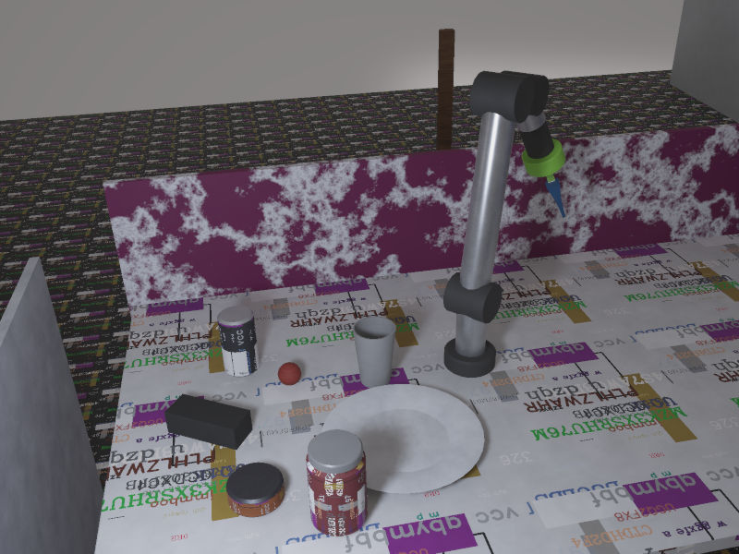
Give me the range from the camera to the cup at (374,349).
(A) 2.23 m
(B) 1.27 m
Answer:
B
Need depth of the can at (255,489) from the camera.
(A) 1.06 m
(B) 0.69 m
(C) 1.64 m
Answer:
A
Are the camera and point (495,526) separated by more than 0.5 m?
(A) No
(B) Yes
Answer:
B
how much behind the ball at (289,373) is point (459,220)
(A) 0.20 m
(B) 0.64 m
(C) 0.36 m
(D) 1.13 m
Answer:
C
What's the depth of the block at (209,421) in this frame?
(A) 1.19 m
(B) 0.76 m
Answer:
A
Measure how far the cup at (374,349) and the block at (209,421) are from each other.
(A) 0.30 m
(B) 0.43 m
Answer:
A
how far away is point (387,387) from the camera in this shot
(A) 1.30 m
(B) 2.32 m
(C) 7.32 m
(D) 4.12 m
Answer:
A
